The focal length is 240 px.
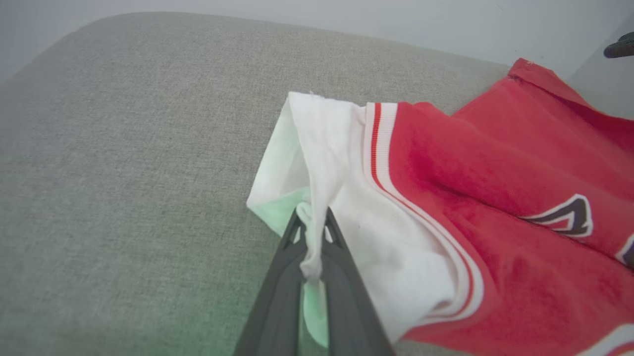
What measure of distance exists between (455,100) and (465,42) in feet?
1.294

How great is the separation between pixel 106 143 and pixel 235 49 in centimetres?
13.9

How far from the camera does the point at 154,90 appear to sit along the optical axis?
188mm

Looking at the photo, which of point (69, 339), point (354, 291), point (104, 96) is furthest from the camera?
point (104, 96)

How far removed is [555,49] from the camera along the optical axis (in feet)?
1.609

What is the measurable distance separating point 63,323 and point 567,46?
32.34 inches

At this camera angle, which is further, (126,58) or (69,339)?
(126,58)

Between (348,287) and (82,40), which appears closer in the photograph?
(348,287)

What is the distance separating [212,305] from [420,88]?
224 mm

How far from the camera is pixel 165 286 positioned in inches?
4.38

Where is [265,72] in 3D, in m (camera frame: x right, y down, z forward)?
(-0.044, -0.085, 0.212)

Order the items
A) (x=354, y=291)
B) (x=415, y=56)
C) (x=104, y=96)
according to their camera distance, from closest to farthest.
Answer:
(x=354, y=291)
(x=104, y=96)
(x=415, y=56)

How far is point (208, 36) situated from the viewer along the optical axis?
0.807 ft

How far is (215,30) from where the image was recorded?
0.839 feet

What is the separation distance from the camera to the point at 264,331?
5.3cm

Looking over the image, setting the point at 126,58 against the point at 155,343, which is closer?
the point at 155,343

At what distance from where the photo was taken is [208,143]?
0.160 meters

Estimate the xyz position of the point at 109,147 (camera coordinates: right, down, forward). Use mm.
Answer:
(-132, -14, 153)

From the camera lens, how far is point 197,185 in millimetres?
142

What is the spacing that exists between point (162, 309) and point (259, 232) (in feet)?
0.176

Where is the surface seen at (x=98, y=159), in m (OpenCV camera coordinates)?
(-0.135, -0.006, 0.147)

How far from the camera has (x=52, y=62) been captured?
20.8cm
